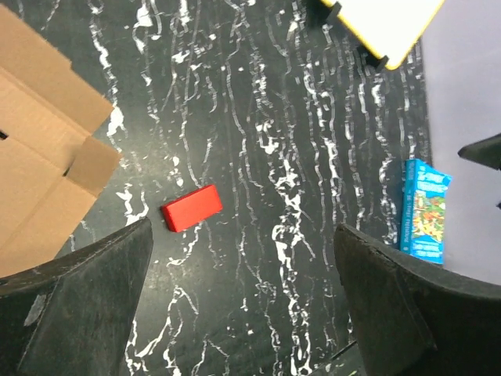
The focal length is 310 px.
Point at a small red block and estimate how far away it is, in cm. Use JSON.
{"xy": [193, 207], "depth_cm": 31.0}
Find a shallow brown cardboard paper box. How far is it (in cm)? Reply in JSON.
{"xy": [56, 168], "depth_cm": 21.7}
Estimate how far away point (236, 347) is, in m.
0.351
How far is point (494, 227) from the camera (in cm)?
68.8
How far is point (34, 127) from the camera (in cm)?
20.9
